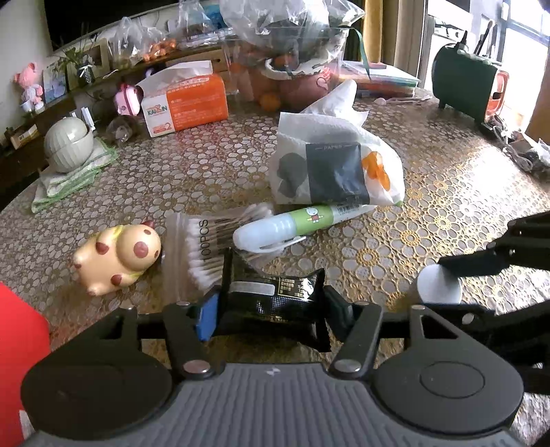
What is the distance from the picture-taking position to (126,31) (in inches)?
37.88

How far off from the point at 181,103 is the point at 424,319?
1.283 ft

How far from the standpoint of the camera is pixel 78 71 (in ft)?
3.373

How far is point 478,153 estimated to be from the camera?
0.312m

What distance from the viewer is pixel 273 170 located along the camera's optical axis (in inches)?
8.27

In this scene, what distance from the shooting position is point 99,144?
13.98 inches

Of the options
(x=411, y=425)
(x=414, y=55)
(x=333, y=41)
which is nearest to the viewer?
(x=411, y=425)

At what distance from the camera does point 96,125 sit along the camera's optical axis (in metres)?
1.338

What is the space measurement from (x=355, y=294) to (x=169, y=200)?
205 mm

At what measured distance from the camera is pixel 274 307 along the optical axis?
12.8 centimetres

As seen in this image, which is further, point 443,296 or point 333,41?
point 333,41

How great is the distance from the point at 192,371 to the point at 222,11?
436mm

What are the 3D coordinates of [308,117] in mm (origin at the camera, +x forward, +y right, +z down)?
(213, 32, -99)

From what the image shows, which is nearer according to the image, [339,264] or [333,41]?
[339,264]

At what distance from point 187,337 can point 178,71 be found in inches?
15.67

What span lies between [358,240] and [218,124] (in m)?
0.286

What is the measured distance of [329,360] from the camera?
0.145m

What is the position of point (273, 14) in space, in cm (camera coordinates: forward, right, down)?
(26.1, 0.2, -29.3)

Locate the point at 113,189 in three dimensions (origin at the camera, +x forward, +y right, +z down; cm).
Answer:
(28.3, -20.3, -5.0)

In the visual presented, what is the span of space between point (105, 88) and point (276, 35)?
1.661 metres

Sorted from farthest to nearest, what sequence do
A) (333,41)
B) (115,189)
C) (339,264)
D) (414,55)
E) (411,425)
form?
(414,55) → (333,41) → (115,189) → (339,264) → (411,425)

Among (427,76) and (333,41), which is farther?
(427,76)

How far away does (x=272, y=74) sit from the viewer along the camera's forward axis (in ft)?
1.133
